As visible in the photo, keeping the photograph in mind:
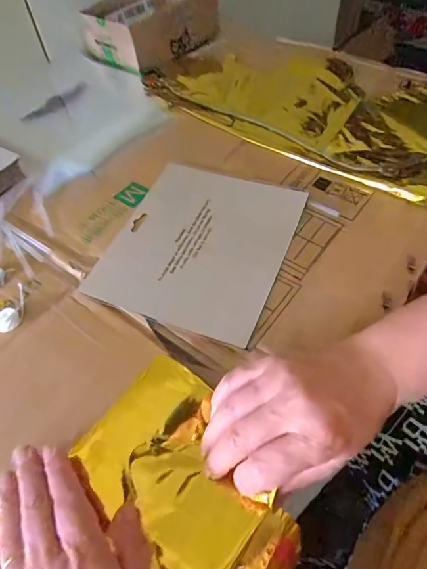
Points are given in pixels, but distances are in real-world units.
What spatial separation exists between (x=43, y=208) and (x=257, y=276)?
255 mm

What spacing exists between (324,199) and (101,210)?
0.784ft

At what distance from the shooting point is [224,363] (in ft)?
1.107

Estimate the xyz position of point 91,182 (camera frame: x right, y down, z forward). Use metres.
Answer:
(-0.141, -0.117, 0.480)

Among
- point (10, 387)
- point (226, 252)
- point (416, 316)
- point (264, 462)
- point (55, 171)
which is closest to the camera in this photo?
point (264, 462)

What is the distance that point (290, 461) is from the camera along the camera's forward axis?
229 mm

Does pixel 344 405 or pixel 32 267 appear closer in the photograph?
pixel 344 405

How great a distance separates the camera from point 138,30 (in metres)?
0.632

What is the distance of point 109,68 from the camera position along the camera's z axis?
657 millimetres

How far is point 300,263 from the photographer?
15.54 inches

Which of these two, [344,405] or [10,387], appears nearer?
[344,405]

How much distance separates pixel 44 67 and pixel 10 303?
437mm

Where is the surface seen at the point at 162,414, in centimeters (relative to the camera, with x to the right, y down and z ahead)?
(-3.8, 9.6, 30.7)

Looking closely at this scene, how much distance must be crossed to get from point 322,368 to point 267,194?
0.750ft

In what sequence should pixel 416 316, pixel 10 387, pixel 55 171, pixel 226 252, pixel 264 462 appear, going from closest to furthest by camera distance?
1. pixel 264 462
2. pixel 416 316
3. pixel 10 387
4. pixel 226 252
5. pixel 55 171

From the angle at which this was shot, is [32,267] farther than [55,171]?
No

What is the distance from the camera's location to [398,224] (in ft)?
1.364

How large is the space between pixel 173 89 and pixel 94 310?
0.367 metres

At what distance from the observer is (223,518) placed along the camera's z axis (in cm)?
27.4

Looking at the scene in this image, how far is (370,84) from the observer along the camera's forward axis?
2.033 ft

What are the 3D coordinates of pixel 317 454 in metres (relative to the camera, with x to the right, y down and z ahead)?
(0.057, 0.094, 0.229)

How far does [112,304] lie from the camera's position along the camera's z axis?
37.5 centimetres

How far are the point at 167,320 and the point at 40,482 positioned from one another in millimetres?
155
